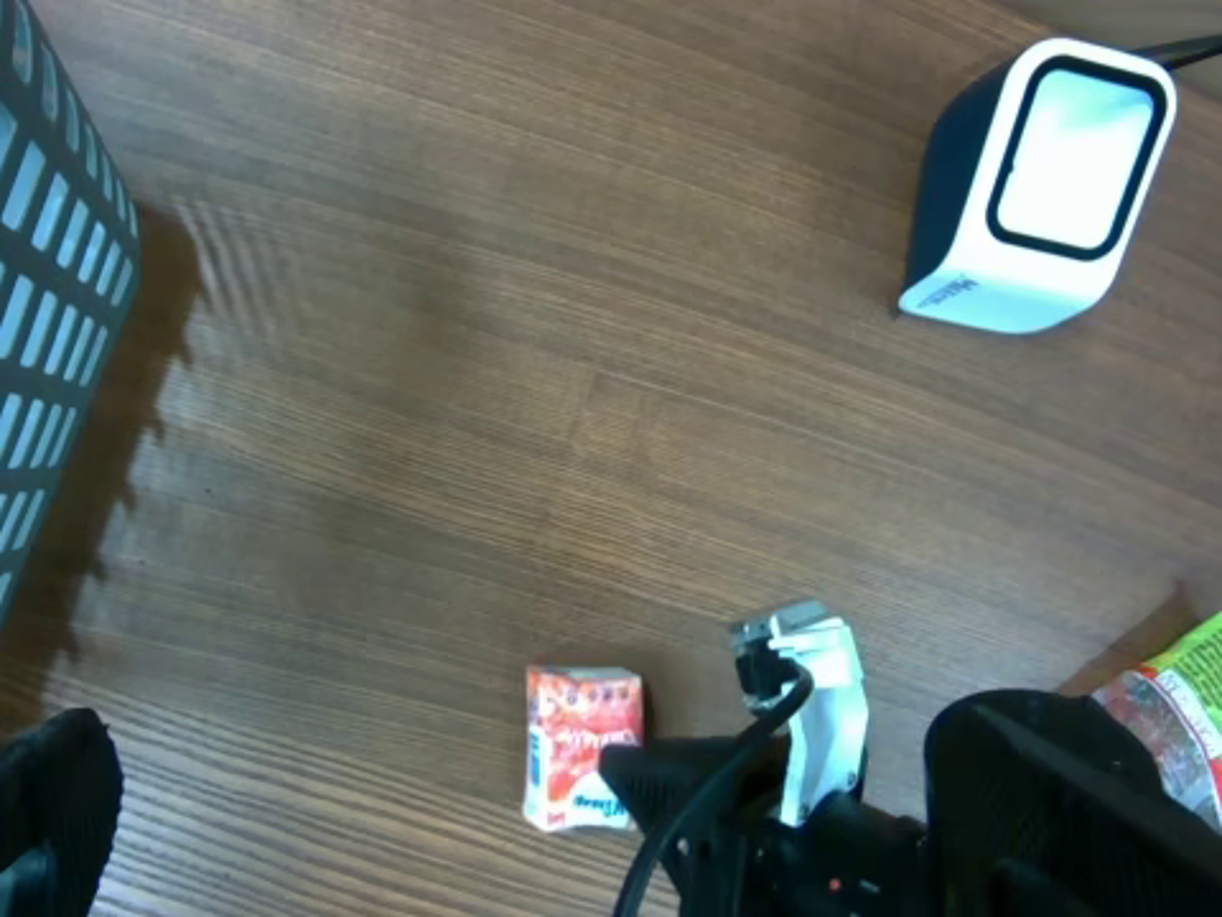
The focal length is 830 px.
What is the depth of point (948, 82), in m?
0.465
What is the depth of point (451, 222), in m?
0.417
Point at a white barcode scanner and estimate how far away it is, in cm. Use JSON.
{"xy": [1052, 131], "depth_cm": 38.2}
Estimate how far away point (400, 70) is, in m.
0.418
